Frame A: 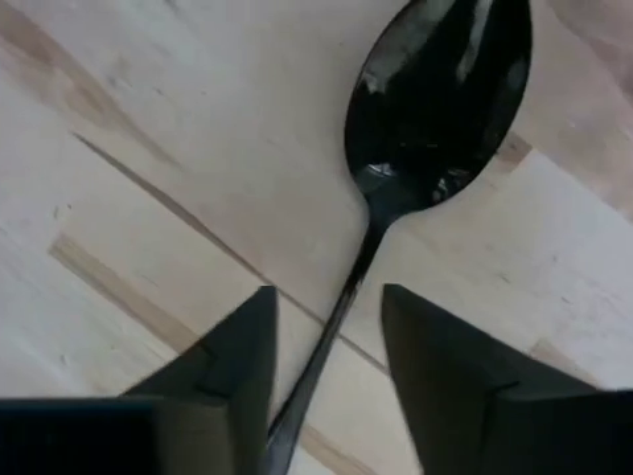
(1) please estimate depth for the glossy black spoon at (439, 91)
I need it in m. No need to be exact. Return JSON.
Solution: {"value_m": 0.12}
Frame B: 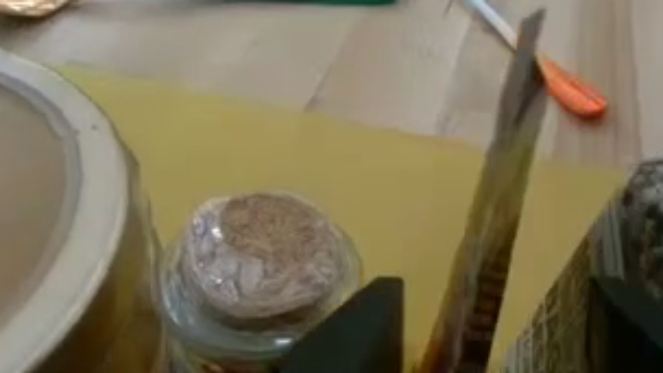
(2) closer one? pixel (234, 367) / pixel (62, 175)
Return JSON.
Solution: {"value": "pixel (62, 175)"}
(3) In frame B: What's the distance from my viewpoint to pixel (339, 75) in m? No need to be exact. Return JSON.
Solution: {"value_m": 0.27}
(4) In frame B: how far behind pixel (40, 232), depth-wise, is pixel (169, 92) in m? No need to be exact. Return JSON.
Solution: {"value_m": 0.19}
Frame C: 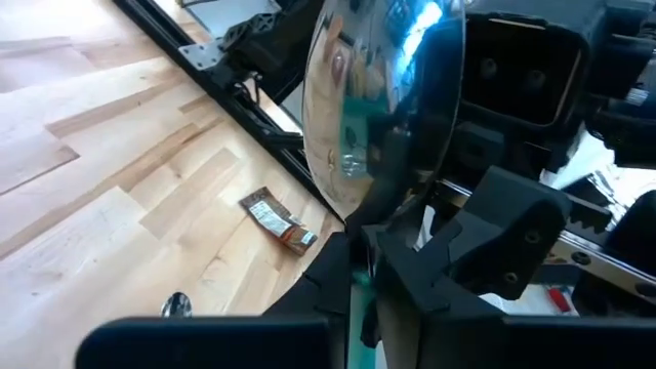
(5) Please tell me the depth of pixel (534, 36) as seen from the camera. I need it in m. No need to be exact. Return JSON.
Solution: {"value_m": 0.11}
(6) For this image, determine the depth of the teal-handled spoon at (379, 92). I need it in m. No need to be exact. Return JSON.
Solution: {"value_m": 0.10}
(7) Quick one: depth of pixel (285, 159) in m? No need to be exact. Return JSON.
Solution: {"value_m": 0.63}
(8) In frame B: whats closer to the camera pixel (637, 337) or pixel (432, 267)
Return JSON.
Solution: {"value": "pixel (637, 337)"}
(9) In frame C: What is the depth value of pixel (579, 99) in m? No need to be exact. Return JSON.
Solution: {"value_m": 0.12}
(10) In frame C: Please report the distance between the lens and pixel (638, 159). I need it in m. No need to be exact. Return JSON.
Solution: {"value_m": 0.16}
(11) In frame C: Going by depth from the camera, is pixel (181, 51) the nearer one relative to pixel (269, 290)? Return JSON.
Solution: {"value": false}
